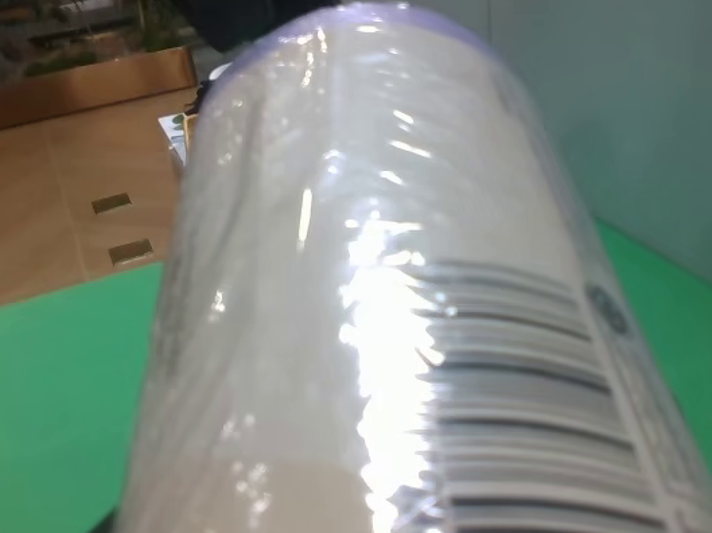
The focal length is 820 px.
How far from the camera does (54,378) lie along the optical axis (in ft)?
1.979

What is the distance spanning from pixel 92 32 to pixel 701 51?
190.4 centimetres

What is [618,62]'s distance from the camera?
62.6 centimetres

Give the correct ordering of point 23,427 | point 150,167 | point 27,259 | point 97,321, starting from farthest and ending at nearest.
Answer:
point 150,167, point 27,259, point 97,321, point 23,427

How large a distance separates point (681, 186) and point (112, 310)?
0.455 m

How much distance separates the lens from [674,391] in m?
0.536

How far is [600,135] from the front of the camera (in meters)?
0.677

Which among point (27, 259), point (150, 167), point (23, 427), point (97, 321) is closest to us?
point (23, 427)

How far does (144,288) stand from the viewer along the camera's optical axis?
69.8 centimetres

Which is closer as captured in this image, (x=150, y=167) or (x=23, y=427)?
(x=23, y=427)

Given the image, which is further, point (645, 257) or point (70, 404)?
point (645, 257)

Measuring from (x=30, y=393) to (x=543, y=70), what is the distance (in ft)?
1.606

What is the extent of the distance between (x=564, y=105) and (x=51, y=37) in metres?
1.765

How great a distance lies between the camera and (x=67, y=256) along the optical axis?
1.530m

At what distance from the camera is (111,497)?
0.103m

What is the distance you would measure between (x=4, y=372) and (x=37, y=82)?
1650mm

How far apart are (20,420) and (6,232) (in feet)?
3.856

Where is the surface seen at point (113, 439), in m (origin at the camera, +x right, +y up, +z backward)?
(-0.158, -0.113, -0.542)

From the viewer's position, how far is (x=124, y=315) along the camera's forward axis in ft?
2.182

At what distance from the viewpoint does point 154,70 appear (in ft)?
7.150

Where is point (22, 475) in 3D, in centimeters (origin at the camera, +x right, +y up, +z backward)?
(-20.9, -13.1, -52.1)

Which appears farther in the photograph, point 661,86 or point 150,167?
point 150,167

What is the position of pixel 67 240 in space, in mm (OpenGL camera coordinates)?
(-547, 49, -1583)
